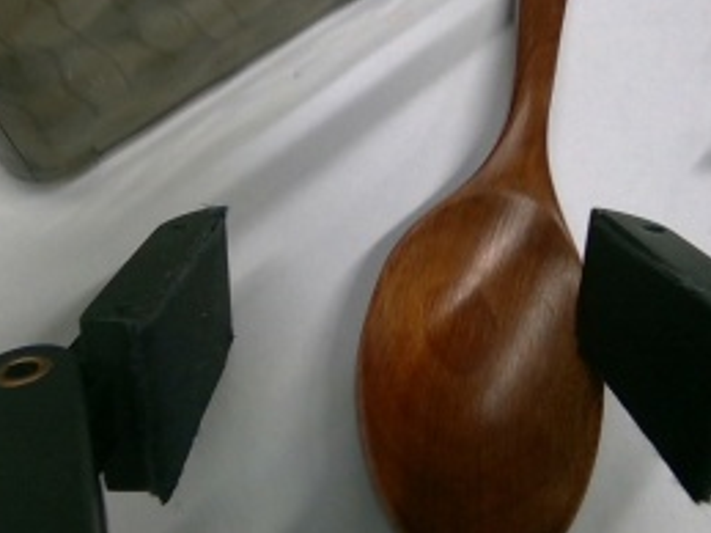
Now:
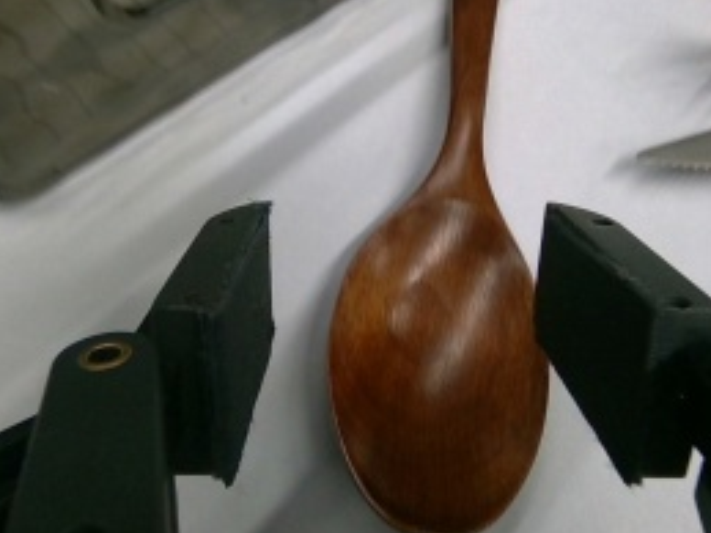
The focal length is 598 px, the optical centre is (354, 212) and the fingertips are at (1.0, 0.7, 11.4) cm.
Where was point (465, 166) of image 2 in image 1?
[524, 156]
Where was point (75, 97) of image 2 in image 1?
[116, 69]
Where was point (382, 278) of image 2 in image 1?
[424, 273]
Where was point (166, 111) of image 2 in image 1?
[214, 85]
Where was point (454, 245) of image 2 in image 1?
[506, 242]
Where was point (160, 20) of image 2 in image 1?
out of view
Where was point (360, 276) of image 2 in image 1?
[400, 268]
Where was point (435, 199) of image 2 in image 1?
[489, 190]
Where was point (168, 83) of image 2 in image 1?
[217, 55]
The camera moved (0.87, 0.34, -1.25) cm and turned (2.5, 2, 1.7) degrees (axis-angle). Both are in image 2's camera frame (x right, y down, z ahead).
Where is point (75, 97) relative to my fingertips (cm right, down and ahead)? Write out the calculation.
In image 1: (116, 69)
Lens distortion: small
Corrected for the turn = (116, 69) rotated by (-2.5, -2, -1.7) degrees = (90, 102)
Disparity in x = 90 - 75 = 15 px
Pixels from centre = 90 - 354 = -264 px
Depth = (focal length * move right - pixels from centre * move ahead) / disparity = (598 * 0.87 - (-264) * (-1.25)) / 15 = (520.26 - 330) / 15 = 190.26 / 15 = 12.7 cm
Right of the camera = (x - centre x) * depth / focal length = (75 - 354) * 12.7 / 598 = -5.9 cm
Down from the camera = (y - centre y) * depth / focal length = (97 - 212) * 12.7 / 598 = -2.4 cm
Offset = (right, down, depth) - fingertips = (-5.9, -2.4, 12.7) - (1.0, 0.7, 11.4) = (-6.9, -3.1, 1.3) cm
Would closing now pinch that exact spot? no
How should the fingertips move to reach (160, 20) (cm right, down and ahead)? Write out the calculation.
In image 1: out of view, so can't triangulate
Depth by eye ≈ 12.3 cm
Right of the camera = (x - centre x) * depth / focal length = (160 - 354) * 12.3 / 598 = -4.0 cm
Down from the camera = (y - centre y) * depth / focal length = (20 - 212) * 12.3 / 598 = -3.9 cm
Offset = (right, down, depth) - fingertips = (-4.0, -3.9, 12.3) - (1.0, 0.7, 11.4) = (-5.0, -4.6, 0.9) cm
Would closing now pinch that exact spot? no
